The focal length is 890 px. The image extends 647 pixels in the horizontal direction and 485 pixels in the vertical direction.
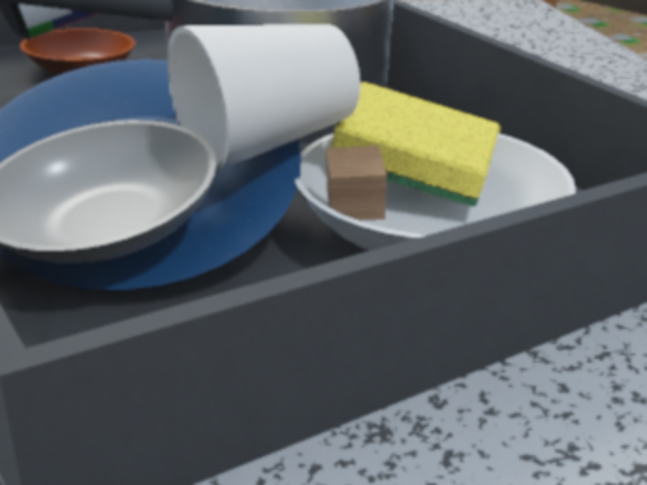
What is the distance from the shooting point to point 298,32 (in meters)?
0.49

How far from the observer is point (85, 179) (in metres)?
0.51

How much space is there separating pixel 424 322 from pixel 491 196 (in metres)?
0.20

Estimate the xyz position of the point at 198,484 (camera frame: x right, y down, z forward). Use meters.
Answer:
(-0.048, 0.093, 0.351)

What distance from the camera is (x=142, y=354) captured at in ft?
1.02

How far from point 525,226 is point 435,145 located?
0.14 m

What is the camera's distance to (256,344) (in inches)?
13.26

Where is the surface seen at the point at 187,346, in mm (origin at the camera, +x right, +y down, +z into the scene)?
(-47, 37, 321)

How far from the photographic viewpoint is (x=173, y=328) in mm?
314

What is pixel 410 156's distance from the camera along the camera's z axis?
1.692 feet

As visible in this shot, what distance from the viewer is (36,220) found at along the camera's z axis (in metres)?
0.48

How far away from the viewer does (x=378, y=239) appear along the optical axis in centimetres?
45.5

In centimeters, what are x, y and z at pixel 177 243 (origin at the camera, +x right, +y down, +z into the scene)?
(-7.6, 0.1, 48.0)

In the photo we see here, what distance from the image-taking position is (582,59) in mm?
869
